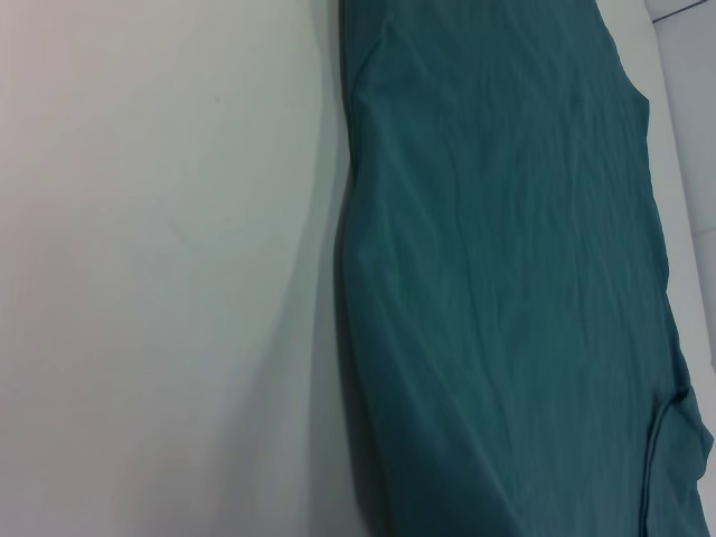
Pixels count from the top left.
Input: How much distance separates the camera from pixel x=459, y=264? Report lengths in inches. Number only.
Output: 11.7
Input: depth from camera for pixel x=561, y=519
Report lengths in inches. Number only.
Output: 12.8
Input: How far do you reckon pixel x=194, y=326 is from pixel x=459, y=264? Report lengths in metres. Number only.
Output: 0.154
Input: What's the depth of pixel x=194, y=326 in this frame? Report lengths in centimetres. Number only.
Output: 17.1
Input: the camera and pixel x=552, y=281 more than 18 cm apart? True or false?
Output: True
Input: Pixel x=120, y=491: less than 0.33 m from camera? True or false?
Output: True
